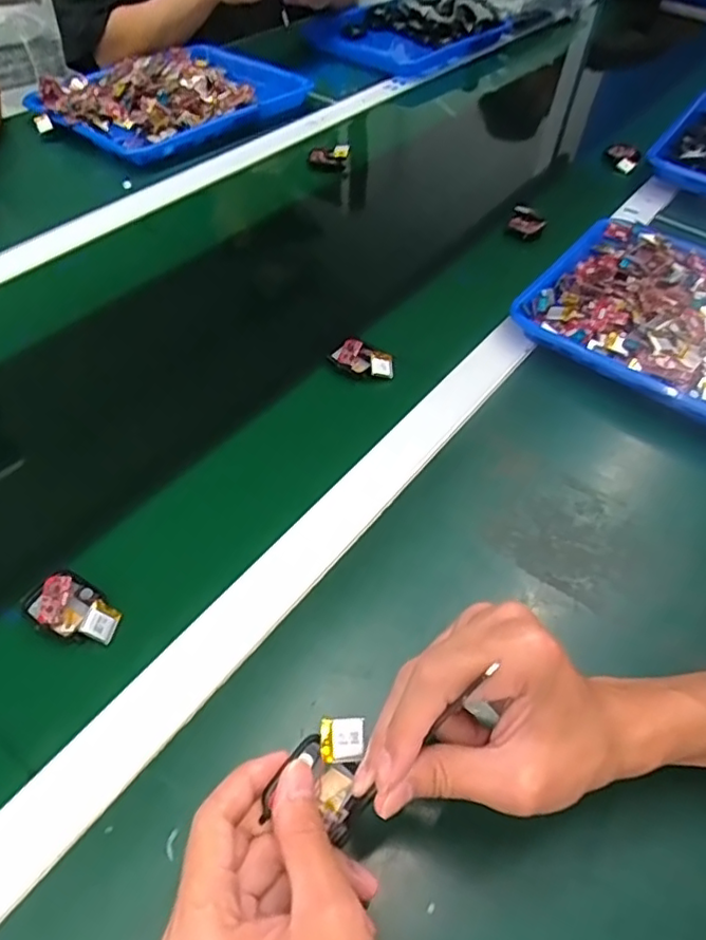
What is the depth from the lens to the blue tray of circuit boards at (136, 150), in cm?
86.6
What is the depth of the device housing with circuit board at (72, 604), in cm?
38.9
